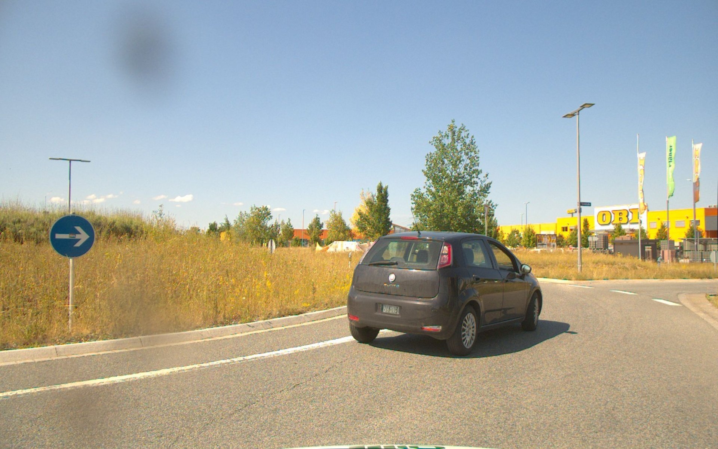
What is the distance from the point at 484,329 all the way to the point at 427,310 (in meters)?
1.33

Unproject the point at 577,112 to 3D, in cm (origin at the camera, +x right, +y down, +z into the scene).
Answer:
(928, -448, 2629)

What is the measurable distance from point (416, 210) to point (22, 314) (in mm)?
41787

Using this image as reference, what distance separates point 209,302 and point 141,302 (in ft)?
4.10

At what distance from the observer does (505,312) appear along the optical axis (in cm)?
850

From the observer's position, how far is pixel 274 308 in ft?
34.2

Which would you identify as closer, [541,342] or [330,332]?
[541,342]

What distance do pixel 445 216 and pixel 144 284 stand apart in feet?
136

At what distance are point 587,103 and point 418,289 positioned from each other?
68.4ft

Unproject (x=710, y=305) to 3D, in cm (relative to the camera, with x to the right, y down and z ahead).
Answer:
(785, 182, 1370)

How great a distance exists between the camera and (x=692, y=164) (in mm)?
47764

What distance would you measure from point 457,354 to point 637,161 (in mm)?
43455

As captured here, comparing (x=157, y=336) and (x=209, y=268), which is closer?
(x=157, y=336)

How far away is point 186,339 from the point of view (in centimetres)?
817

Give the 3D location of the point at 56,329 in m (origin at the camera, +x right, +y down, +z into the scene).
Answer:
(-4.11, 1.38, 8.05)

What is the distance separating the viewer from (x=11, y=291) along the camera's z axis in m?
9.78

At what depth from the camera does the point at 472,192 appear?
4964 centimetres

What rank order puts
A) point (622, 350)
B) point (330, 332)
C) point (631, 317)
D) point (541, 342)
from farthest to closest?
point (631, 317), point (330, 332), point (541, 342), point (622, 350)

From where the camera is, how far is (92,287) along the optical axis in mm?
10168

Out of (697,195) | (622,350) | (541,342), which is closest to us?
(622,350)

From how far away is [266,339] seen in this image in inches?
329

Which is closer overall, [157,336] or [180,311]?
[157,336]

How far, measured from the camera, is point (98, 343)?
24.3ft
